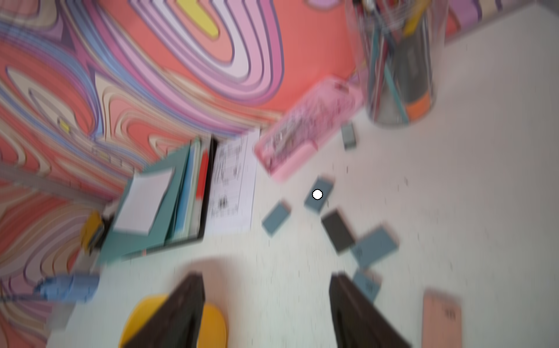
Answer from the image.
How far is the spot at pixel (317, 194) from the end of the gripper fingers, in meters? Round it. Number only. 0.21
